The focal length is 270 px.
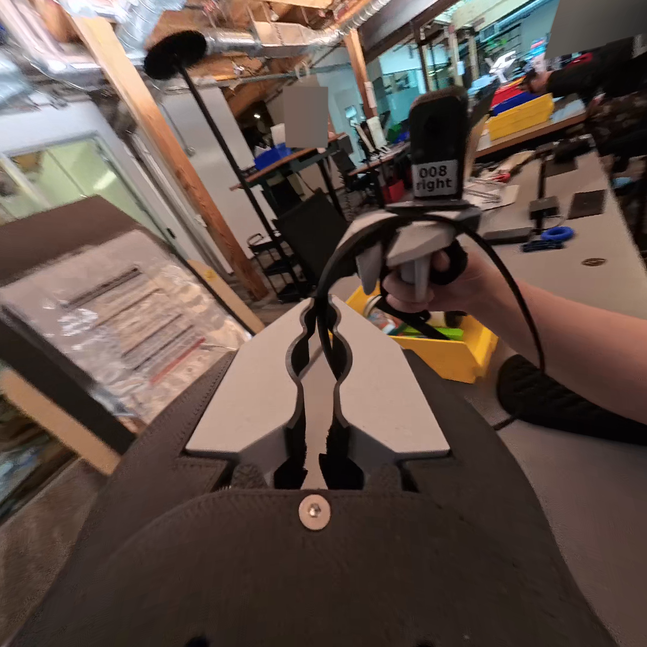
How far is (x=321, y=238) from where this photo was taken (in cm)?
123.5

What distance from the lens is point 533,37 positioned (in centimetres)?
440.1

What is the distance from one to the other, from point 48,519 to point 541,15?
8.475m

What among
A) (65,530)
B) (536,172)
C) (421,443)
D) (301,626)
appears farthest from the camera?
(65,530)

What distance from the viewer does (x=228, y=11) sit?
374.6 cm

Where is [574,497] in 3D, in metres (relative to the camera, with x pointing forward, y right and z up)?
(0.288, 0.267, -0.185)

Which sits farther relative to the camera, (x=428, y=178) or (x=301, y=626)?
(x=428, y=178)

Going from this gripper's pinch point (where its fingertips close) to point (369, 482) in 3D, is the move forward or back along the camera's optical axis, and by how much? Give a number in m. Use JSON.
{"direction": "back", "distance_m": 0.095}

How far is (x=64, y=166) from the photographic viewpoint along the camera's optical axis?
3292 millimetres

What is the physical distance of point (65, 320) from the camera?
394 millimetres

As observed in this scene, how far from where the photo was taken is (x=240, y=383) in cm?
8.3

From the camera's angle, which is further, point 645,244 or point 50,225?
point 645,244

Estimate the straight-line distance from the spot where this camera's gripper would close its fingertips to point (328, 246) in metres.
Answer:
1.148

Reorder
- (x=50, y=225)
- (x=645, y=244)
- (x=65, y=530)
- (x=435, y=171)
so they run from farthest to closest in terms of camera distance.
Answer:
(x=65, y=530), (x=645, y=244), (x=50, y=225), (x=435, y=171)

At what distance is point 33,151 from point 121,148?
2.838 feet

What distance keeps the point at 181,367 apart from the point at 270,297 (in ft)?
9.611

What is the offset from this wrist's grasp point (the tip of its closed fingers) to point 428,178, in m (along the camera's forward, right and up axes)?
(0.102, 0.099, 0.121)

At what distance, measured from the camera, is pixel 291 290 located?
9.777 ft

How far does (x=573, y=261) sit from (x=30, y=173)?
4.941m

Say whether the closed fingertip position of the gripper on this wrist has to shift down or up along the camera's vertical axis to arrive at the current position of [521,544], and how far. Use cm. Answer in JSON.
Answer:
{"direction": "down", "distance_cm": 5.4}

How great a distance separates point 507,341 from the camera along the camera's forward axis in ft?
0.978

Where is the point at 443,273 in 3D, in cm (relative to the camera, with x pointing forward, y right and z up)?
(20.8, 9.2, 3.8)

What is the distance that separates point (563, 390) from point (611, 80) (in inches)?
85.15

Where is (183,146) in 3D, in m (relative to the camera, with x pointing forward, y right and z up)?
(4.604, -2.369, 3.010)

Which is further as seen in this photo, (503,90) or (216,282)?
(503,90)

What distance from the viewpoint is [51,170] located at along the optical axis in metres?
3.273

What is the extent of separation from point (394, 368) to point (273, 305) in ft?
10.070
